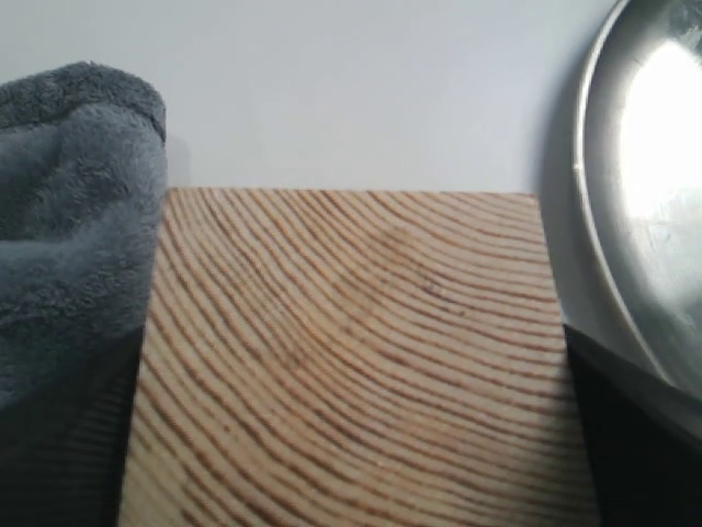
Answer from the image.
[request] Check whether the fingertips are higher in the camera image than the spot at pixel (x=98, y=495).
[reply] yes
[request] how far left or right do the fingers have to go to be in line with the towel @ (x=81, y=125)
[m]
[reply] 0.086 m to the left
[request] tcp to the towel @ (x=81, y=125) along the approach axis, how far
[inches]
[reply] 2.8 in
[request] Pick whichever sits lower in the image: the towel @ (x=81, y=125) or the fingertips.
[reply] the fingertips
